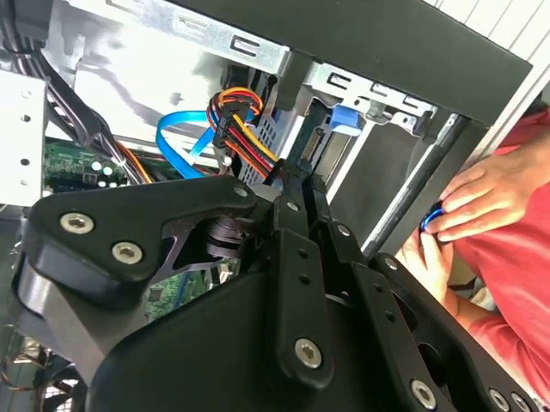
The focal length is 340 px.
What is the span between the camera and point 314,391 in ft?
0.191

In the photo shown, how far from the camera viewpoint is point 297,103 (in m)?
0.192

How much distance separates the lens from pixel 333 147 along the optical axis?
0.197m

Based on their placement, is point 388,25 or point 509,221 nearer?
point 388,25

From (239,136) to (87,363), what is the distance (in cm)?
12.0

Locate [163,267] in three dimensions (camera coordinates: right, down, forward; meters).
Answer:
(-0.030, 0.017, 0.094)

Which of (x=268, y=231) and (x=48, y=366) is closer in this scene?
(x=268, y=231)

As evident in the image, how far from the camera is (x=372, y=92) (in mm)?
165

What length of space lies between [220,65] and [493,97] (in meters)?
0.214

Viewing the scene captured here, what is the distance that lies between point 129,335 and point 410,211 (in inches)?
7.77

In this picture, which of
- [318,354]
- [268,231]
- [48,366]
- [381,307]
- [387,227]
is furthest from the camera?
[48,366]

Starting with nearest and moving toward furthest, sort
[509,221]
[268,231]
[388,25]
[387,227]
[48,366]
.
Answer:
[268,231]
[388,25]
[387,227]
[48,366]
[509,221]

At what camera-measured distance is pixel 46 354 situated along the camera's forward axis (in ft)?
1.210

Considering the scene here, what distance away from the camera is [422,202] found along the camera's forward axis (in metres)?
0.217

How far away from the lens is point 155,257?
72 millimetres

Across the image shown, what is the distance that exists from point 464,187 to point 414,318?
414mm

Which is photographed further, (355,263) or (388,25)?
(388,25)

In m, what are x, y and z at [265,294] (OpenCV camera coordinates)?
(-0.002, 0.022, 0.081)

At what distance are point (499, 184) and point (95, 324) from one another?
0.501m

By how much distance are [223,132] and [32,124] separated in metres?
0.078

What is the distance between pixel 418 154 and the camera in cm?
21.2

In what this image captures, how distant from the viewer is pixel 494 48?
0.165 meters

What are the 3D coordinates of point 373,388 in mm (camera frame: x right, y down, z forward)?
(21, 38, 70)
